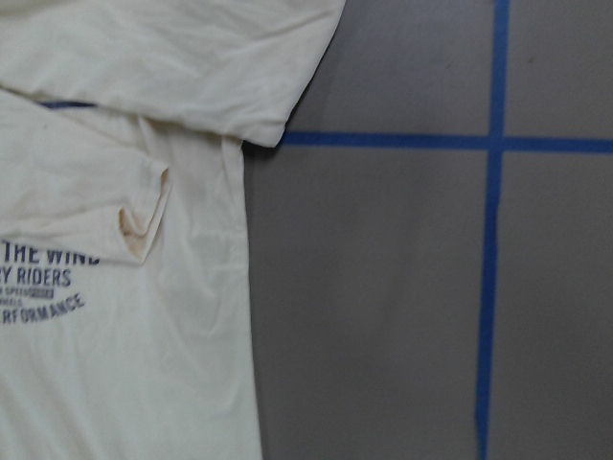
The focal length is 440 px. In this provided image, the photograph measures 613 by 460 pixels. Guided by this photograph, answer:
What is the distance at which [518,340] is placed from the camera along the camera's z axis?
0.991ft

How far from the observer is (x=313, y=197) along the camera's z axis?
310 mm

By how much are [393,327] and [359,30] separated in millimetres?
206

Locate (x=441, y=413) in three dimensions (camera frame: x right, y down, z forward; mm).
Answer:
(93, 129, 308)

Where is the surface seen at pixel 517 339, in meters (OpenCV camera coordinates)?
(0.143, 0.076, 0.302)

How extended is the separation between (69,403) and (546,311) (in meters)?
0.35

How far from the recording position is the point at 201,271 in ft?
1.03

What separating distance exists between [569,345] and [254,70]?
11.16 inches

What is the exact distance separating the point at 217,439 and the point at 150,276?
0.416ft

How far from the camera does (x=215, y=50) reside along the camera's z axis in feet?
1.00

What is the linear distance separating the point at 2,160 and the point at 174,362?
0.19 m

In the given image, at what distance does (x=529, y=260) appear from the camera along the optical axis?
0.984ft

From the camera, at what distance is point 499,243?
301 millimetres

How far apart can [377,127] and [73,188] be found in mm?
221

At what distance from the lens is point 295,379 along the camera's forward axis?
31.5 cm

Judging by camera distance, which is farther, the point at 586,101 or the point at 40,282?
the point at 40,282

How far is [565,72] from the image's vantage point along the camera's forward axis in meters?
0.29

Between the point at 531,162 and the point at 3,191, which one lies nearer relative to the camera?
the point at 531,162

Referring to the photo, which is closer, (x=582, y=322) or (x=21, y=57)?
(x=582, y=322)

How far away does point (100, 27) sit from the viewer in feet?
1.03

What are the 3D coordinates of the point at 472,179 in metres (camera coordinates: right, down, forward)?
(0.112, -0.033, 0.301)
